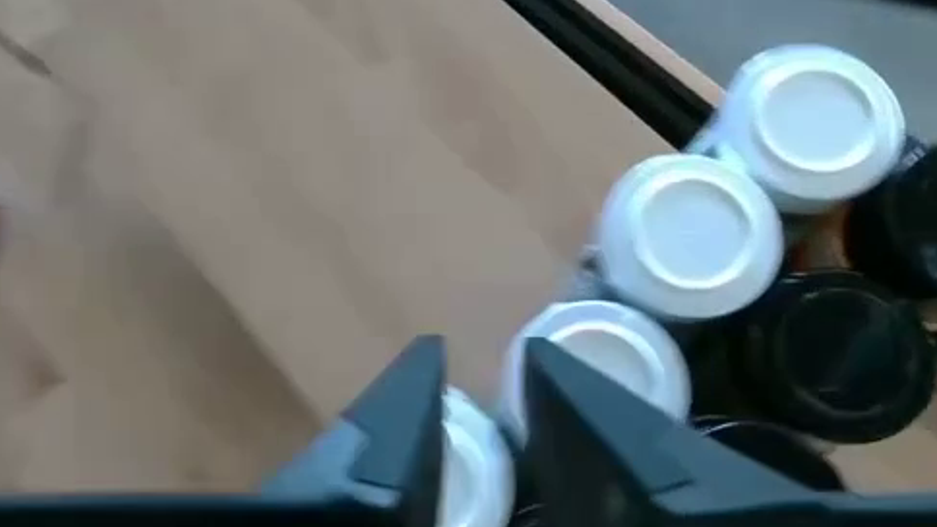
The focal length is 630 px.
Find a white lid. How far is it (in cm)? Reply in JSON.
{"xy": [690, 229], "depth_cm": 16.3}
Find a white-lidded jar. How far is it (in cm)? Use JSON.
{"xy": [806, 126], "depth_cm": 16.6}
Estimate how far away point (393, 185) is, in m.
0.294
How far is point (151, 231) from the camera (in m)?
0.353
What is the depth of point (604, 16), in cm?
34.2
